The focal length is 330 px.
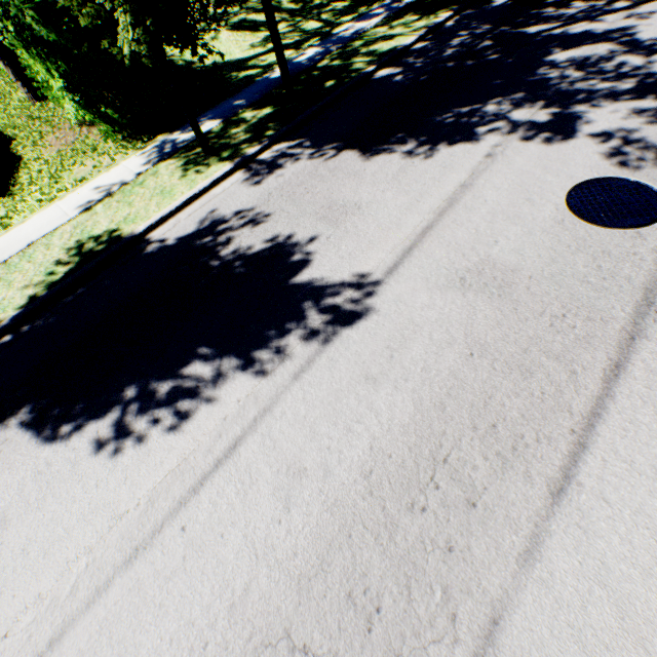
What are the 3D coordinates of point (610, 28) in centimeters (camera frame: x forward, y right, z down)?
(730, 627, -668)

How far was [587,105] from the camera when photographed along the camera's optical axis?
5.86m

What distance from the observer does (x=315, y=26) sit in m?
11.7

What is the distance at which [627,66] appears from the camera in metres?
6.30

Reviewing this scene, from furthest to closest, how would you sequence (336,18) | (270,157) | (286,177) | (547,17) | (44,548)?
(336,18) → (547,17) → (270,157) → (286,177) → (44,548)

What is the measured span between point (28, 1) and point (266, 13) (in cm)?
490

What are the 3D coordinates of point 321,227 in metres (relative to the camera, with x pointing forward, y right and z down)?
(5.47, -0.11, -1.68)

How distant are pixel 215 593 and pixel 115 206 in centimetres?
743

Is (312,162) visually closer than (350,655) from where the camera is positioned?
No

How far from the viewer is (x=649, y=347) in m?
3.37

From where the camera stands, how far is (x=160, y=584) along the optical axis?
10.0 ft

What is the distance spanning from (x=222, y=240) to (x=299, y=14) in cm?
1248

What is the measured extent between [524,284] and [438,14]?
10.4m

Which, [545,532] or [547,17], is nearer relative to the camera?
[545,532]

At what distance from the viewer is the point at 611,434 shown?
9.86ft

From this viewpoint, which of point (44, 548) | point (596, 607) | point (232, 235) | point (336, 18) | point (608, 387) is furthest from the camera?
point (336, 18)

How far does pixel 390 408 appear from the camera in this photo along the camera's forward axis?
3.54 metres

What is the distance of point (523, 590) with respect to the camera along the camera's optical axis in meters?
2.55

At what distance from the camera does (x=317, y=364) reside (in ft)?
13.2

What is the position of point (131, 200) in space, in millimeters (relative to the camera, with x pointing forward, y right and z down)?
(7102, -4250, -2763)

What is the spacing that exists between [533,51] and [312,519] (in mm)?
10300

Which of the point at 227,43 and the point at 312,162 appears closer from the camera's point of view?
the point at 312,162

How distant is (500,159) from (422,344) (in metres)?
3.84
